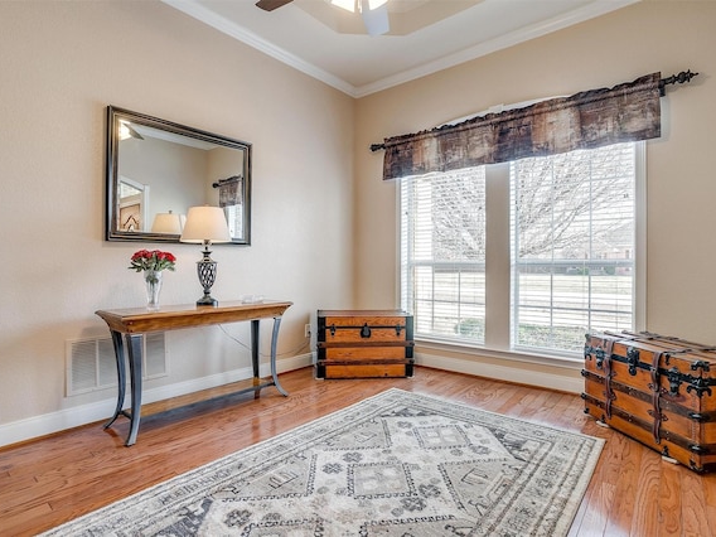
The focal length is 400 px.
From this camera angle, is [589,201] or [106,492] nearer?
[106,492]

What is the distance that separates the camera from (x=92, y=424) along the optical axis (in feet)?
8.33

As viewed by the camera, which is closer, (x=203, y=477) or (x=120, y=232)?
(x=203, y=477)

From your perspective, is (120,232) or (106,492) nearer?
(106,492)

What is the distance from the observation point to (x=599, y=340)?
2.68 meters

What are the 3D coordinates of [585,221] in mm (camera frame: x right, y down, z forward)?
(1804, -375, 3247)

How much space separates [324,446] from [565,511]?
1.19 meters

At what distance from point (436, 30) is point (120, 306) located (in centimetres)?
334

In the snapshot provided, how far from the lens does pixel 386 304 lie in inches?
174

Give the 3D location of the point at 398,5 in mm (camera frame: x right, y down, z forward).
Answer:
(340, -2207, 3374)

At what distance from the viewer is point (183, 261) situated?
3.06 metres

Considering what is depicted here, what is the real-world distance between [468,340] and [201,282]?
97.4 inches

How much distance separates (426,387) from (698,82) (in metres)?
2.91

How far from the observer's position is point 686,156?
2.82m

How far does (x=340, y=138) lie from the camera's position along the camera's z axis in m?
4.49

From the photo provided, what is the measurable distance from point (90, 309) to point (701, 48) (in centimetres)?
442

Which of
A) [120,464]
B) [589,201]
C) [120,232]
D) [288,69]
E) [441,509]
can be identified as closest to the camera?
[441,509]

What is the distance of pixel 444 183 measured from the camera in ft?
13.2

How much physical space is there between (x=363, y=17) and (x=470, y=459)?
2640 mm

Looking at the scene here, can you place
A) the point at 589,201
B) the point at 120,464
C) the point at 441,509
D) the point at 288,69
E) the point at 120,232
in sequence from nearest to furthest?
the point at 441,509
the point at 120,464
the point at 120,232
the point at 589,201
the point at 288,69

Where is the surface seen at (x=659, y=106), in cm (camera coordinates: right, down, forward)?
(209, -112, 285)

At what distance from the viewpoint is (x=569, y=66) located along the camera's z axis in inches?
130

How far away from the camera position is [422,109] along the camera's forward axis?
162 inches
